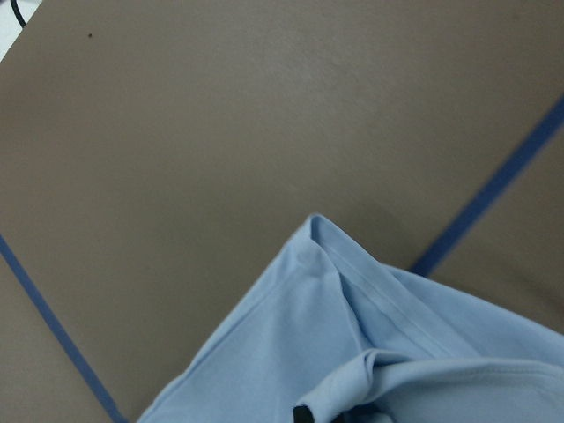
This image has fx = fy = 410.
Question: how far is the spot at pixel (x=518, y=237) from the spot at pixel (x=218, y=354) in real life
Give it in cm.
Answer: Close to 19.2 centimeters.

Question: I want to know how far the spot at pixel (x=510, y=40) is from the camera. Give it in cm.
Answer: 23.6 centimeters, roughly.

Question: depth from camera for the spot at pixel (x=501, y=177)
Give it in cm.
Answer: I'd estimate 22.7 centimeters.

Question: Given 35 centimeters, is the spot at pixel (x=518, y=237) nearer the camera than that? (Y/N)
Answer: Y.

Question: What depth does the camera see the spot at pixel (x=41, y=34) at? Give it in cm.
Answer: I'd say 37.5 centimeters.

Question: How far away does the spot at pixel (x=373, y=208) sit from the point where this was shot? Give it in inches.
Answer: I'd say 9.8 inches.

